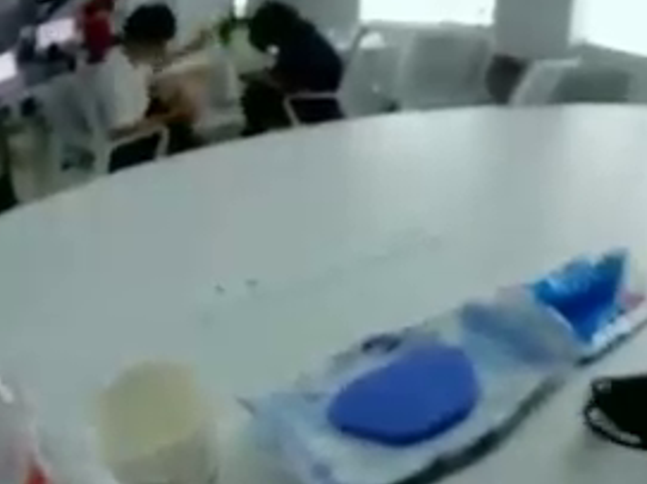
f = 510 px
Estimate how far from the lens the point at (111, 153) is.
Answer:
From the lens, the point at (111, 153) is about 208 cm away.
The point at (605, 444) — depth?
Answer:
In this image, the depth of the point at (605, 444) is roughly 27 cm.
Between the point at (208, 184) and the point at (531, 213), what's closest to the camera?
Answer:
Measured from the camera, the closer of the point at (208, 184) and the point at (531, 213) is the point at (531, 213).
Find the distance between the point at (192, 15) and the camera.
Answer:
Looking through the camera, the point at (192, 15) is about 503 cm away.
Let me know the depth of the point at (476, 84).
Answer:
Relative to the camera, the point at (476, 84) sits at a depth of 248 cm.
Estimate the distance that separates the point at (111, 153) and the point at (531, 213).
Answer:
The point at (111, 153) and the point at (531, 213) sit about 194 cm from each other.
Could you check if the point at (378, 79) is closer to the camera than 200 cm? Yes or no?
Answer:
No
